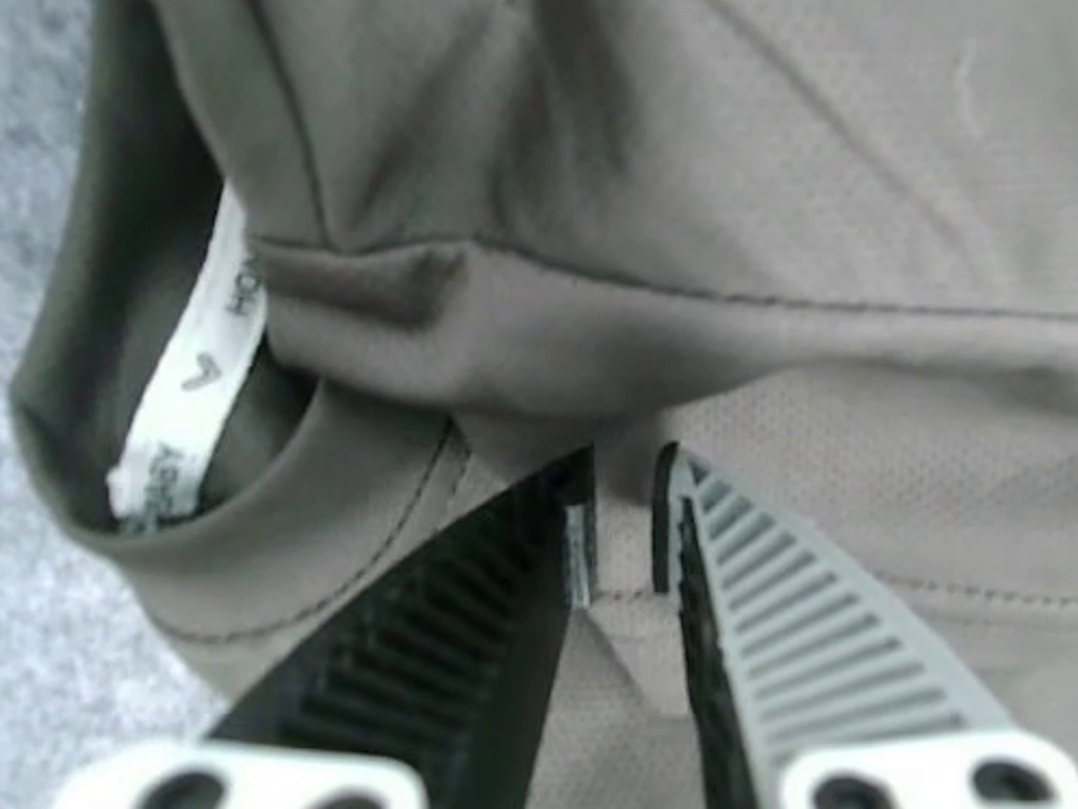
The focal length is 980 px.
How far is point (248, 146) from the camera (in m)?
0.119
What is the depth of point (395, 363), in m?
0.125
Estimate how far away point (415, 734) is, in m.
0.083
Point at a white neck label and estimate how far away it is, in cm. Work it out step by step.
Location: (209, 352)
Edges: (164, 353), (240, 384)
Span in the image = √((240 - 164)² + (384 - 353)²) = 82 px
True span ≈ 1.1 cm
Depth = focal length · true span / span in the image = 980 · 1.1 / 82 = 13.1 cm
